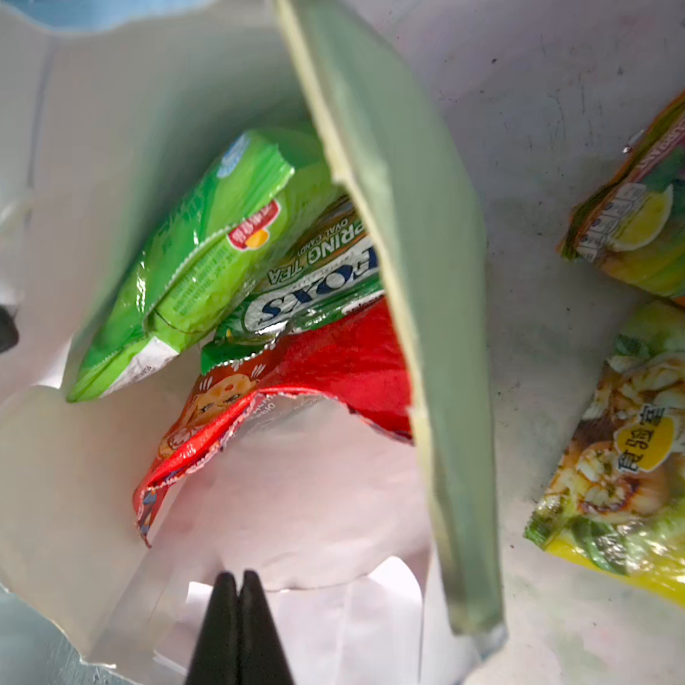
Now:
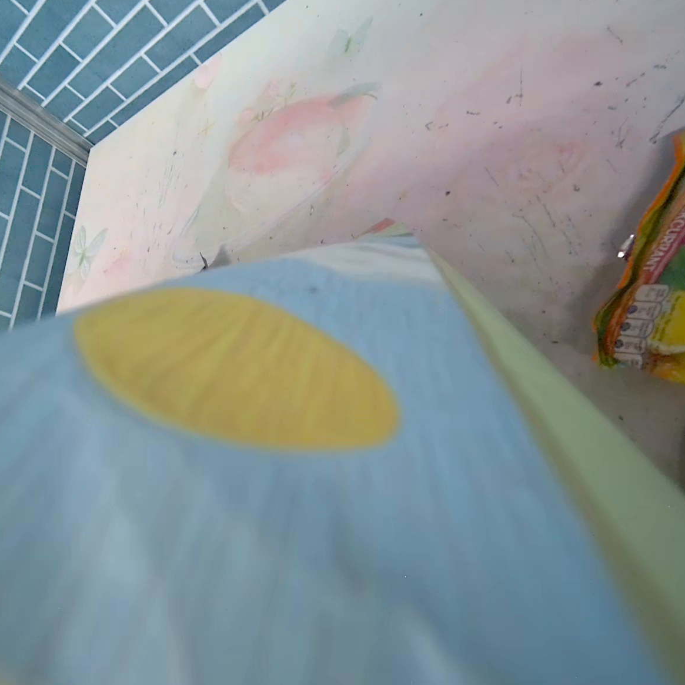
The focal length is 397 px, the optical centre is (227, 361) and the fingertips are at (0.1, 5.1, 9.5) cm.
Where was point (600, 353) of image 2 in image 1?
[564, 245]
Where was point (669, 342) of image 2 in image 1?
[624, 240]
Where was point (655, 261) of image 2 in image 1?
[649, 160]
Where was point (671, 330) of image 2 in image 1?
[630, 229]
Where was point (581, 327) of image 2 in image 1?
[564, 221]
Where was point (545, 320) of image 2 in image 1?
[539, 212]
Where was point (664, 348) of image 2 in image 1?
[617, 246]
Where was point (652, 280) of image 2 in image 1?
[637, 178]
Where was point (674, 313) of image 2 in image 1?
[640, 213]
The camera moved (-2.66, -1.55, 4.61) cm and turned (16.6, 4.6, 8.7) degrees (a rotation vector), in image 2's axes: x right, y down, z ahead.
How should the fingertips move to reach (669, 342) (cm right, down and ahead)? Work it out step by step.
Match in image 1: (624, 240)
Lens distortion: small
Without the rotation = (624, 240) rotated by (-16.6, -4.6, -8.7) degrees = (533, 314)
Disparity in x = 533 − 669 = -136 px
Pixels from centre = 533 − 227 = 306 px
Depth = (focal length × move right − pixels from centre × move ahead) ÷ disparity = (397 × (-2.66) − 306 × 4.61) ÷ (-136) = (-1056.02 − 1410.66) ÷ (-136) = -2466.68 ÷ (-136) = 18.1 cm
Right of the camera = (x − centre x) × depth ÷ focal length = (669 − 227) × 18.1 ÷ 397 = 20.2 cm
Down from the camera = (y − centre y) × depth ÷ focal length = (342 − 361) × 18.1 ÷ 397 = -0.9 cm
From the fingertips = (right, down, depth) − fingertips = (20.2, -0.9, 18.1) − (0.1, 5.1, 9.5) = (20.1, -6.0, 8.6) cm
Between the fingers? no
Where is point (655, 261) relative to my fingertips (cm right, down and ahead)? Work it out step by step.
Match in image 1: (649, 160)
Lens distortion: small
Without the rotation = (649, 160) rotated by (-16.6, -4.6, -8.7) degrees = (527, 250)
Disparity in x = 527 − 655 = -128 px
Pixels from centre = 527 − 227 = 300 px
Depth = (focal length × move right − pixels from centre × move ahead) ÷ disparity = (397 × (-2.66) − 300 × 4.61) ÷ (-128) = (-1056.02 − 1383) ÷ (-128) = -2439.02 ÷ (-128) = 19.1 cm
Right of the camera ≈ 20.7 cm
Down from the camera ≈ -4.6 cm
From the fingertips = (right, down, depth) − fingertips = (20.7, -4.6, 19.1) − (0.1, 5.1, 9.5) = (20.6, -9.7, 9.6) cm
Between the fingers? no
